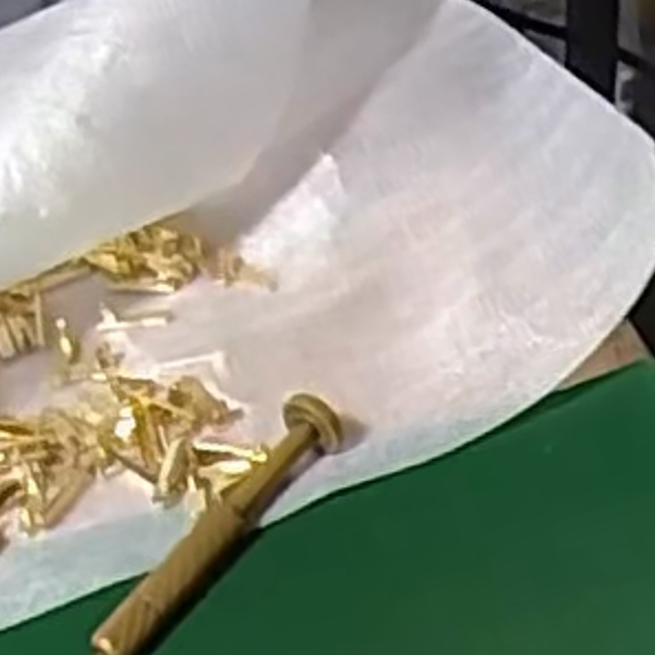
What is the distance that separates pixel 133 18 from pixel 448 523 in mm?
148

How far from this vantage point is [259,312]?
36.2 centimetres

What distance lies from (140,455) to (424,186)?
0.108 metres

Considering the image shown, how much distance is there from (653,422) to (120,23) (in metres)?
0.164

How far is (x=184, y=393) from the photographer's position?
34.0 centimetres

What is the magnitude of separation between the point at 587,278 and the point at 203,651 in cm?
12.4

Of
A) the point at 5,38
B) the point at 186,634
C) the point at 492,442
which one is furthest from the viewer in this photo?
the point at 5,38

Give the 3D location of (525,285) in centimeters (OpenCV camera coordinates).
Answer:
(4.9, -1.0, 33.8)

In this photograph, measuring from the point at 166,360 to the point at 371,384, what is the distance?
53 millimetres

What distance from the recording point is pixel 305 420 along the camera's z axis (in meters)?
0.317

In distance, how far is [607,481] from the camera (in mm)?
308

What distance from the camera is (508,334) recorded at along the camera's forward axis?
33.1 cm

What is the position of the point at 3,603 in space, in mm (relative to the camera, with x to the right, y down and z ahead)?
(-69, 58, 298)

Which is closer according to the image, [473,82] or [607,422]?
[607,422]

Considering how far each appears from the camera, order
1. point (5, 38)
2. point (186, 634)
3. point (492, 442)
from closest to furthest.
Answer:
1. point (186, 634)
2. point (492, 442)
3. point (5, 38)

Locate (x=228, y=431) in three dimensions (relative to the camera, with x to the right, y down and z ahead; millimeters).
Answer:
(-24, 25, 331)

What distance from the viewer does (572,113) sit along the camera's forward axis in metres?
0.357

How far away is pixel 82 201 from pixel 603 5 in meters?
1.004

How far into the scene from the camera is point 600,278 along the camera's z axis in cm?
32.5

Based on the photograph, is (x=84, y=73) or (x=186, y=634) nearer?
(x=186, y=634)

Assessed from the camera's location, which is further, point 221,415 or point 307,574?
point 221,415

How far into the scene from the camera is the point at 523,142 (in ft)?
1.196

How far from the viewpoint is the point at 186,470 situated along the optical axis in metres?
0.321
